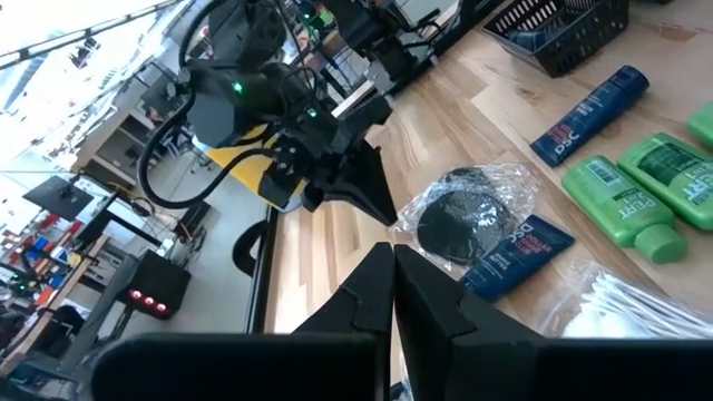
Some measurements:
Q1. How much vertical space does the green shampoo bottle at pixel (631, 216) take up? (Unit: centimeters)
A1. 2.8

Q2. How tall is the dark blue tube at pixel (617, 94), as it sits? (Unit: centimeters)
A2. 2.8

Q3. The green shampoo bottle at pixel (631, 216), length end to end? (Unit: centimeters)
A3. 9.8

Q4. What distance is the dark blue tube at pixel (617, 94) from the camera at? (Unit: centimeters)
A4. 31.5

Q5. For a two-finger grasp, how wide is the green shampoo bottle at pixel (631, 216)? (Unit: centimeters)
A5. 4.1

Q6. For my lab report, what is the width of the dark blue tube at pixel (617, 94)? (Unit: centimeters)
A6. 3.1

